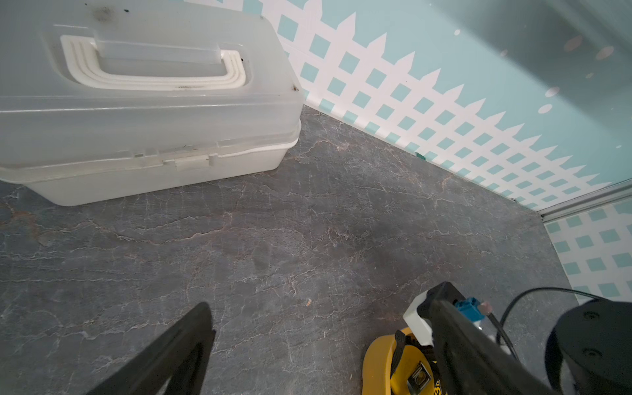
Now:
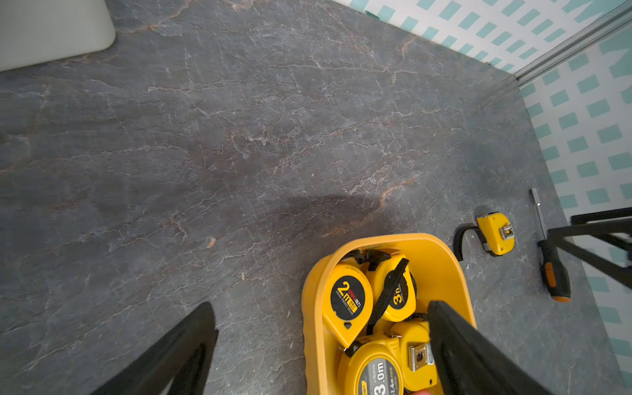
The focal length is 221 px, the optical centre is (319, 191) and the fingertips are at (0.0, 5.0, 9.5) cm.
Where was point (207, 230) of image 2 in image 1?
[307, 293]
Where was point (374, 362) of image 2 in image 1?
out of view
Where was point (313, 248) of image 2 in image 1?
[372, 327]
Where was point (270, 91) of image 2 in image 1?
[353, 203]
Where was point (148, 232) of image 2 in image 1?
[276, 285]
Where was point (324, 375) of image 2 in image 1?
out of view
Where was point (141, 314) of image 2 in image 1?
[265, 342]
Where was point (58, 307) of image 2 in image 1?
[226, 322]
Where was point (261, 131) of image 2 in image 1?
[345, 230]
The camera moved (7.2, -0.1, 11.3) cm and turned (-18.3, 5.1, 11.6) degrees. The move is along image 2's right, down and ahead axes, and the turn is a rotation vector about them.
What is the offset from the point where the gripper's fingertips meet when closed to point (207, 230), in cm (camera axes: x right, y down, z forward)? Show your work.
In image 1: (307, 293)
Lens distortion: small
Without the rotation = (307, 293) rotated by (18.3, -5.1, -11.6) degrees = (301, 219)
Disparity in x = 301 - 207 = 94 px
Pixels from centre = 301 - 319 = -18 px
Depth = (focal length * move right - pixels from centre * move ahead) / disparity = (221 * 7.2 - (-18) * 11.3) / 94 = (1591.2 - (-203.4)) / 94 = 1794.6 / 94 = 19.1 cm
Right of the camera ≈ -9.8 cm
Down from the camera ≈ 3.2 cm
Offset = (right, down, depth) - fingertips = (-9.8, 3.2, 19.1) - (0.0, 5.0, 9.5) = (-9.8, -1.8, 9.6) cm
Between the fingers? no
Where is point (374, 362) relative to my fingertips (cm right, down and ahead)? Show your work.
In image 1: out of view, so can't triangulate
Estimated depth ≈ 18.7 cm
Right of the camera ≈ 4.7 cm
Down from the camera ≈ 13.6 cm
Offset = (right, down, depth) - fingertips = (4.7, 13.6, 18.7) - (0.0, 5.0, 9.5) = (4.7, 8.6, 9.2) cm
Between the fingers? no
